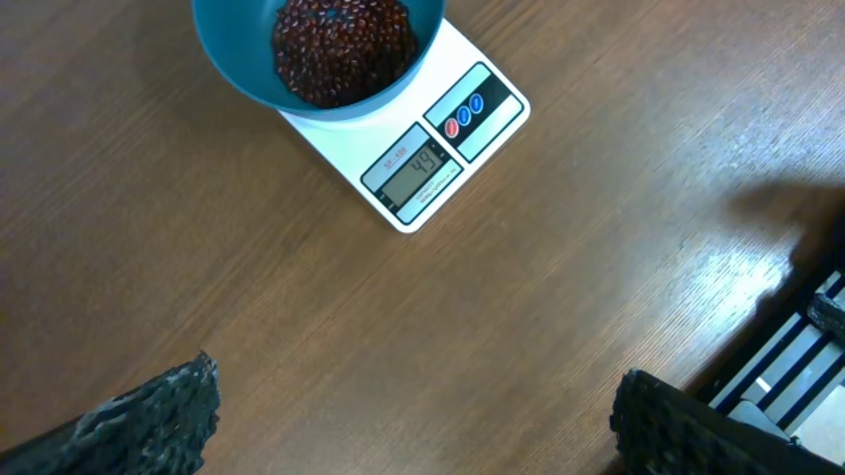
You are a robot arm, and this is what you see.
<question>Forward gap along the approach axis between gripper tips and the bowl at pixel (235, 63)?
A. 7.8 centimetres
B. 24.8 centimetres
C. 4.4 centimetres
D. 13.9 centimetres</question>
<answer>B</answer>
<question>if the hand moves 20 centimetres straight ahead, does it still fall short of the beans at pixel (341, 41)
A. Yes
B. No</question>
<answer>A</answer>
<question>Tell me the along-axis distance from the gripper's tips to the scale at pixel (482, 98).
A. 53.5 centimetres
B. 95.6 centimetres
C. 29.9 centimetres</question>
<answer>C</answer>
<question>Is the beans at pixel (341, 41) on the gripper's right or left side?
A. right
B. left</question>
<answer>B</answer>
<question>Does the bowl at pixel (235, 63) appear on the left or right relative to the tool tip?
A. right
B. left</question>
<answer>B</answer>
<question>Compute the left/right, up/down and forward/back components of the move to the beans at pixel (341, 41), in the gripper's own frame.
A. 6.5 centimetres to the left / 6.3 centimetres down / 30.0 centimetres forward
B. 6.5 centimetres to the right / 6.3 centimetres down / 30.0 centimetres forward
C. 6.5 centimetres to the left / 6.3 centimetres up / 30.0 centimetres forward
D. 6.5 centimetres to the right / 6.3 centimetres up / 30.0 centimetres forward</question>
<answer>C</answer>
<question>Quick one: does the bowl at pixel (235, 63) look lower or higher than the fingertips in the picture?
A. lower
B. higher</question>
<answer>B</answer>
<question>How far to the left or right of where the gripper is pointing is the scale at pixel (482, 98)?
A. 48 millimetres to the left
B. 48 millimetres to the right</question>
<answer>B</answer>
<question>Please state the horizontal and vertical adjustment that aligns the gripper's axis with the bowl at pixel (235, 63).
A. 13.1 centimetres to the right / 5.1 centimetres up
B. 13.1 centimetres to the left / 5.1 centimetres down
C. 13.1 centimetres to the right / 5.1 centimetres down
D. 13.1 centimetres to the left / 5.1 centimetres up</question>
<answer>D</answer>
